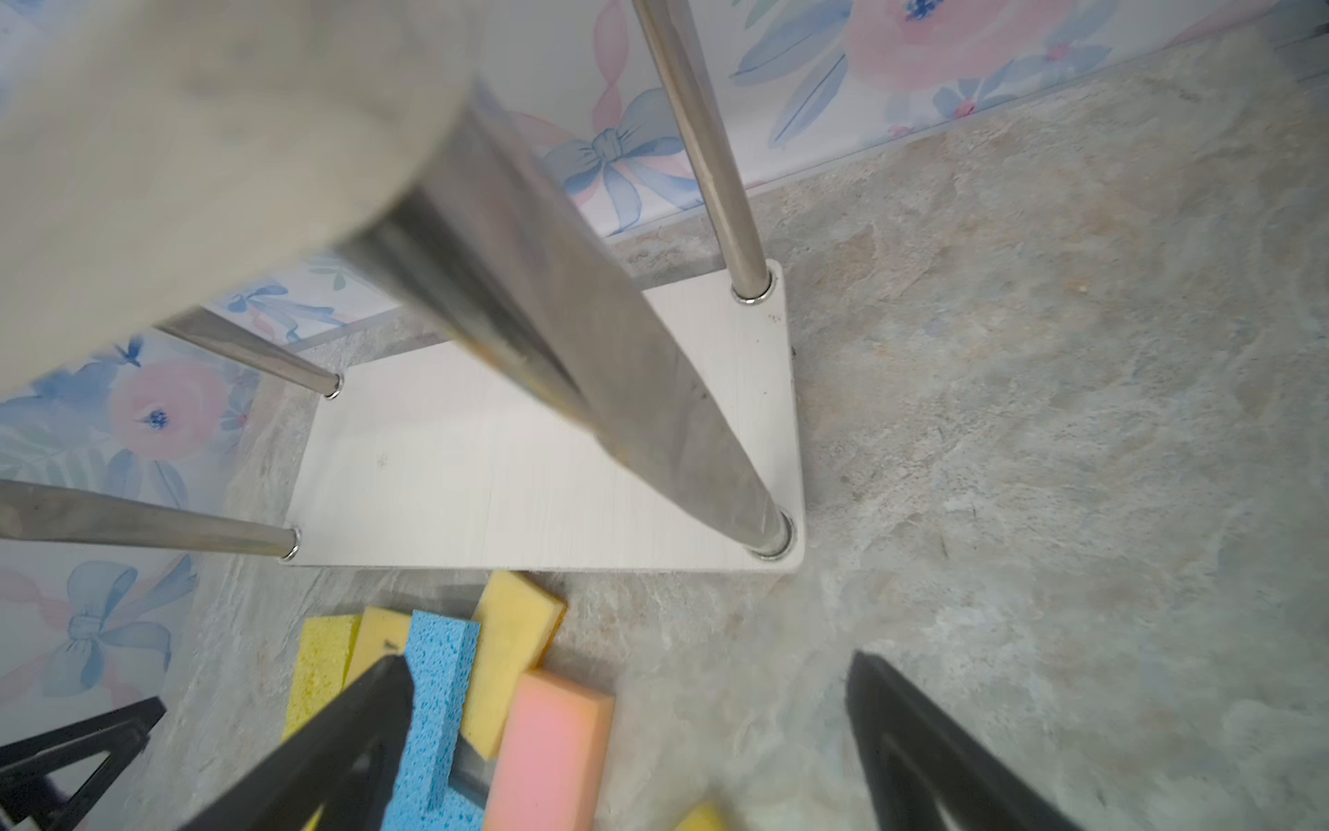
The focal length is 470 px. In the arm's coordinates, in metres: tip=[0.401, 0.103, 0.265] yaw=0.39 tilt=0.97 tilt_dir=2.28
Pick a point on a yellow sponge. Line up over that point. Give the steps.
Yellow sponge: pixel (385, 627)
Going straight down, the gripper lands at: (789, 656)
Offset right in the picture ≈ -0.355 m
Offset up in the picture ≈ 0.024 m
Picture right, in the arm's axes = (cos(yaw), sin(yaw)) = (cos(0.39), sin(0.39)) = (0.925, 0.380)
Picture up, in the arm's axes = (-sin(yaw), cos(yaw)) = (-0.380, 0.925)
Move = offset right * picture right + offset up * picture up = -0.355 * (0.925, 0.380) + 0.024 * (-0.380, 0.925) = (-0.337, -0.113) m
Goal = tip + move = (0.401, 0.103) + (-0.337, -0.113) = (0.064, -0.010) m
Length of the move = sqrt((-0.337)^2 + (-0.113)^2) = 0.355 m
Lined up already (within 0.02 m)? 0.355 >= 0.02, so no
